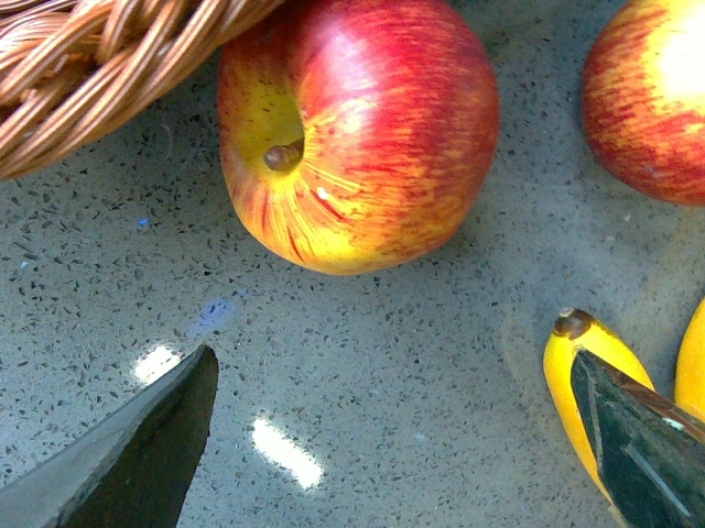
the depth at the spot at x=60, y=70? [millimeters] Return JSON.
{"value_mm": 72}
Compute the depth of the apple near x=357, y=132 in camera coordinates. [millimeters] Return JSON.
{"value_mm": 84}
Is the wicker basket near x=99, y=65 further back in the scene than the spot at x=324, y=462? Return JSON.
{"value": false}
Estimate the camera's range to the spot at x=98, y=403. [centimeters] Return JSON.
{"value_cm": 16.0}
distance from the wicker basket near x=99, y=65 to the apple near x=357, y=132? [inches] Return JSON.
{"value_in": 1.8}
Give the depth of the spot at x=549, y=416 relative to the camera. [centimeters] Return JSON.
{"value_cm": 21.0}
